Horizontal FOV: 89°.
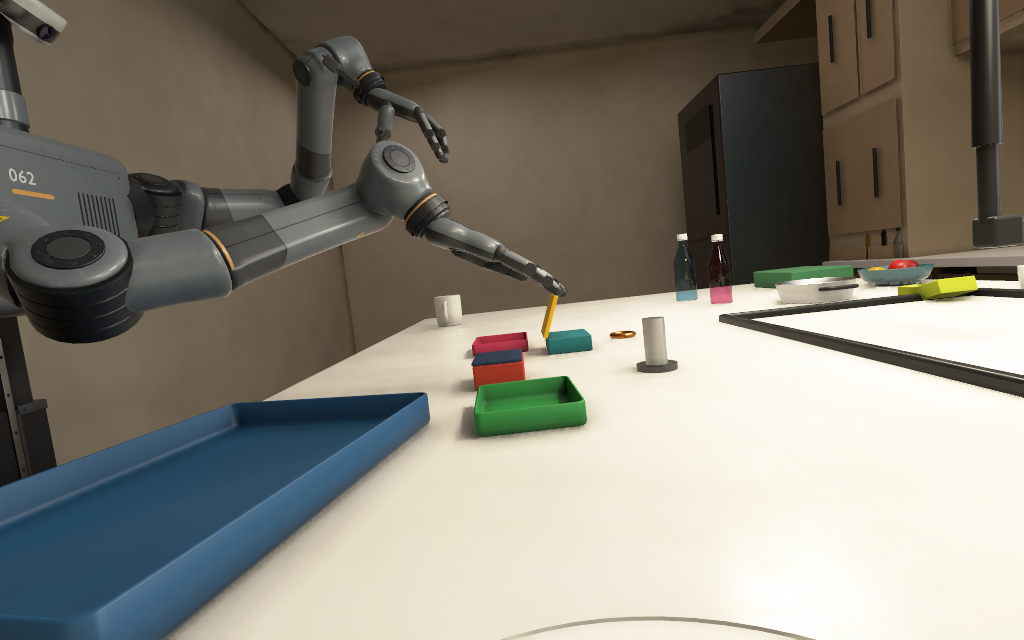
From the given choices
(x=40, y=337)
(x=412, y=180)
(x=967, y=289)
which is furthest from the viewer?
(x=40, y=337)

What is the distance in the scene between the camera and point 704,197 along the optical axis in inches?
167.56

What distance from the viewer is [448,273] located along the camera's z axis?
5407mm

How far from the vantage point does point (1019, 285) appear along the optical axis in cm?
112.2

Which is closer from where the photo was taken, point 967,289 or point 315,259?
point 967,289

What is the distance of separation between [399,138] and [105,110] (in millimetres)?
3105

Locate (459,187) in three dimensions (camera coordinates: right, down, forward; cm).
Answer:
(-53.9, -136.0, 532.5)

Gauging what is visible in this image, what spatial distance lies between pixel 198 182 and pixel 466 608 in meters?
3.49

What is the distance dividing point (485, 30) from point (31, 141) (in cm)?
460.2

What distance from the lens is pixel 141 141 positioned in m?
2.62

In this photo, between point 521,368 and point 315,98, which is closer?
point 521,368

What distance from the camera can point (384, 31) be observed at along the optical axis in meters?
4.45

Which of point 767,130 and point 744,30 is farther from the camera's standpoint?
point 744,30

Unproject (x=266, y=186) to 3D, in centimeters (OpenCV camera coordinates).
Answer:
(-185.0, -100.6, 391.1)

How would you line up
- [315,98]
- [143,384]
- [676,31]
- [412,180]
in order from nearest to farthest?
[412,180], [315,98], [143,384], [676,31]

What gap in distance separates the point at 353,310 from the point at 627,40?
3.90 m

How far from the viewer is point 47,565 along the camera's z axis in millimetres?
326

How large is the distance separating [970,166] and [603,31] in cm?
320.1

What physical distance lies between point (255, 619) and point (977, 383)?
2.047ft

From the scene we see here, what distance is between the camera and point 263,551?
31.0 centimetres

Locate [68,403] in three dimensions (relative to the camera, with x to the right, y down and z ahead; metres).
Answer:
(-1.750, 0.329, 2.047)

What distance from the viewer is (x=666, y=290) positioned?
539.3 cm

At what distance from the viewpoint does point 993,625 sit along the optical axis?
0.659 ft
